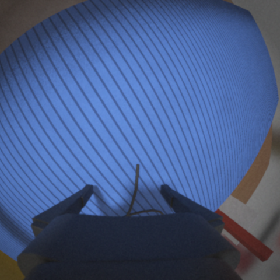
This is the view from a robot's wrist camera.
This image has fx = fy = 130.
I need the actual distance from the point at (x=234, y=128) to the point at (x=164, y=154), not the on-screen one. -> My estimate is 18.3 centimetres.
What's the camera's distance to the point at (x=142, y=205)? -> Looks like 17.6 centimetres.
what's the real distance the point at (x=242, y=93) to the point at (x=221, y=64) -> Looks like 9.8 centimetres.
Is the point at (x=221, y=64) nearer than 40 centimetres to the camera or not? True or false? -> True
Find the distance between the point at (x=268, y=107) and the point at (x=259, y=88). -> It comes to 15.8 centimetres.
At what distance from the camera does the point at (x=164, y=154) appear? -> About 16.9 centimetres.
